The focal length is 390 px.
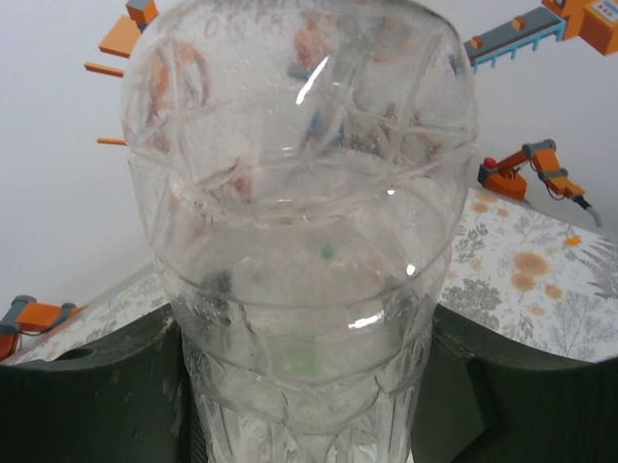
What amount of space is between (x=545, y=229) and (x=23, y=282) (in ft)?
2.607

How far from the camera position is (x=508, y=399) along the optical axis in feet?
0.201

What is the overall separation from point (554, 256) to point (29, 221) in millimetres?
750

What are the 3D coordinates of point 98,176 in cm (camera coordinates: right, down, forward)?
(-30.9, -8.1, 57.2)

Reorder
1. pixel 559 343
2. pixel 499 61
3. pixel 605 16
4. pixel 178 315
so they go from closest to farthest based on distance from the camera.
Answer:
pixel 178 315, pixel 559 343, pixel 605 16, pixel 499 61

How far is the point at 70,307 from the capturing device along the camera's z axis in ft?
2.031

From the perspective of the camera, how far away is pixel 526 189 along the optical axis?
2.406ft

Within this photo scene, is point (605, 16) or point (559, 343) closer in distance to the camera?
point (559, 343)

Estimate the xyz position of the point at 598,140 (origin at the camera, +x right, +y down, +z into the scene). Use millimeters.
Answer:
(448, -142, 608)

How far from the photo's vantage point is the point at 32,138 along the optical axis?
1.621 feet

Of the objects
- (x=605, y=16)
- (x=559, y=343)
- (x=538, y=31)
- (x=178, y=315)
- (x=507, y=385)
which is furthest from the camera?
(x=538, y=31)

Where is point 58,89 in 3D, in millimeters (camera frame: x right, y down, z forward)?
(-320, -181, 494)

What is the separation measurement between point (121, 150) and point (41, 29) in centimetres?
17.3

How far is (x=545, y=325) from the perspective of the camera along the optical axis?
499 mm

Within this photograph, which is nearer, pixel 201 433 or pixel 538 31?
pixel 201 433

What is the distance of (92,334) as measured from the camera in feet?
1.850

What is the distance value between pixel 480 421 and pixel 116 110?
23.99 inches

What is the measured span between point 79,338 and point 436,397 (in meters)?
0.607

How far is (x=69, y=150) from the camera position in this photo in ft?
1.741

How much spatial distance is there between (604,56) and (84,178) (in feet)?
2.476

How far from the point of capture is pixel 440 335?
90mm

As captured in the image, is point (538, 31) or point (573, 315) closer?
point (573, 315)

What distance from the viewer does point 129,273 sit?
671 mm
